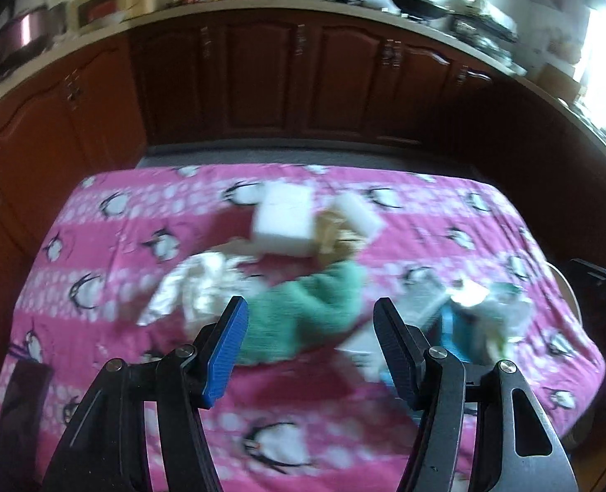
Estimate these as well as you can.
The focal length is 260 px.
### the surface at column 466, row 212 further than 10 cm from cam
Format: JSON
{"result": true}

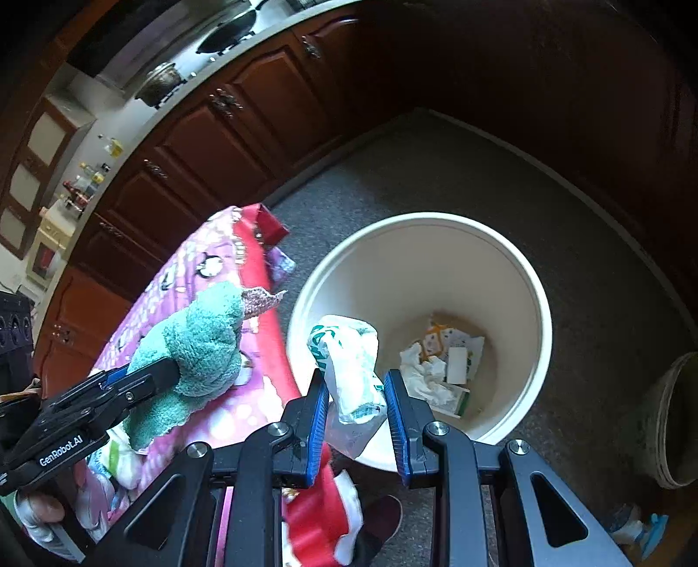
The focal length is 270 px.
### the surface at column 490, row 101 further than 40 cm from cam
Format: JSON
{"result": true}

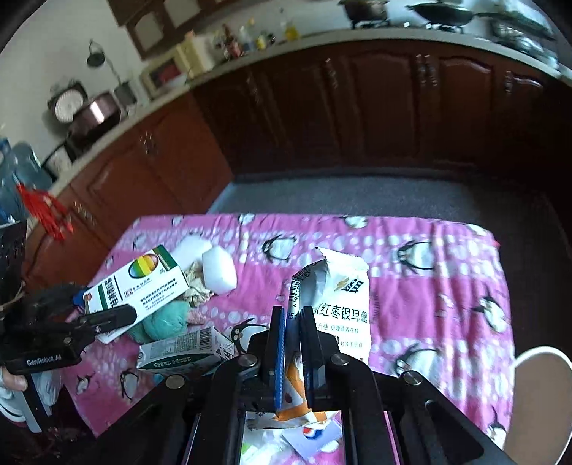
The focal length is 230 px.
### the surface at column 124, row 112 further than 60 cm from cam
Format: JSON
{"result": true}

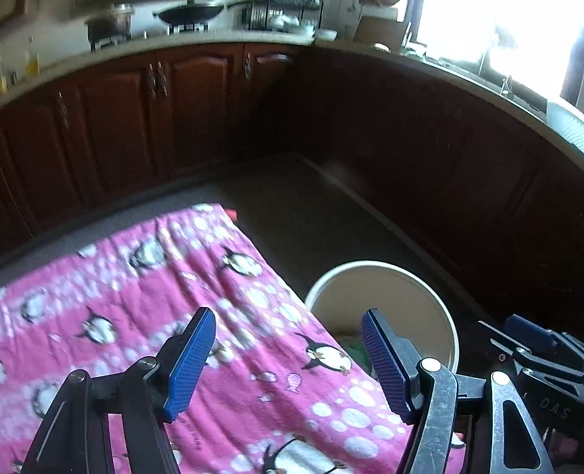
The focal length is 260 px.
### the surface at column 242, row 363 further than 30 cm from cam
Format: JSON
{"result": false}

